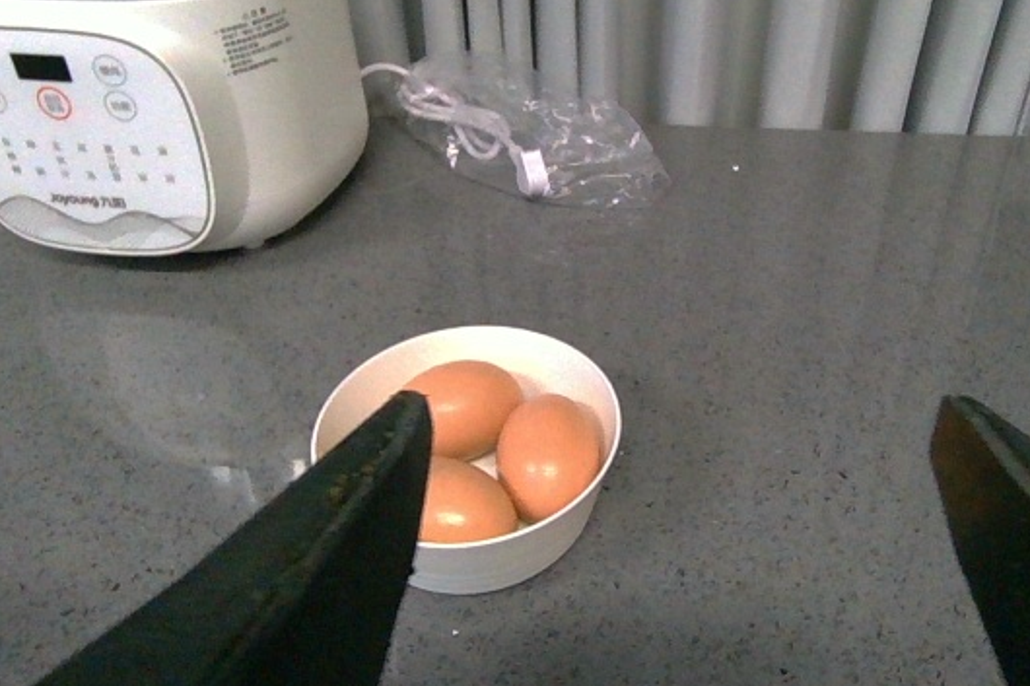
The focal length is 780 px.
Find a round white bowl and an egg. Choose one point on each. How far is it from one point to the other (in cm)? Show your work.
Round white bowl: at (547, 364), depth ≈ 34.9 cm
Egg: at (473, 393), depth ≈ 32.6 cm
Gap across the image ≈ 3.1 cm
Depth gap = 34.9 − 32.6 = 2.3 cm
Total distance = √(gap across the image² + depth gap²) = √(3.1² + 2.3²) = 3.9 cm
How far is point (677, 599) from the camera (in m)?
0.29
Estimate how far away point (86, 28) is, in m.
0.39
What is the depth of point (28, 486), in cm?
33.1
